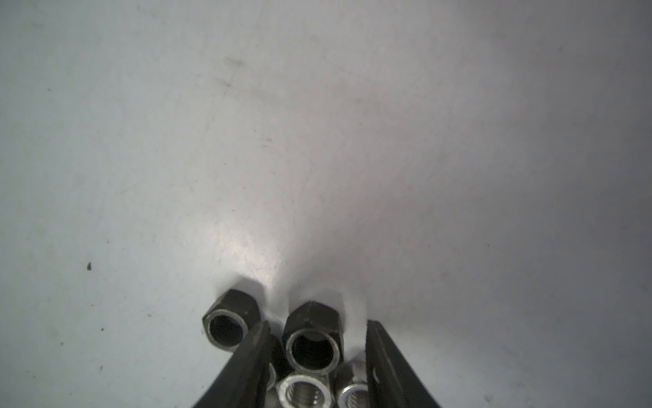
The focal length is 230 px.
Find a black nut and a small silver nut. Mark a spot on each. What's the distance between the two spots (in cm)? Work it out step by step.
Black nut: pixel (232, 315), depth ≈ 9.2 cm
Small silver nut: pixel (304, 391), depth ≈ 10.3 cm
Offset in the image plane ≈ 4.7 cm
Depth offset = 10.3 - 9.2 = 1.1 cm
Straight-line distance = sqrt(offset in the image plane^2 + depth offset^2) = sqrt(4.7^2 + 1.1^2) = 4.8 cm
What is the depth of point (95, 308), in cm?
11.2
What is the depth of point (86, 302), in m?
0.112
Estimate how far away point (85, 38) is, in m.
0.083
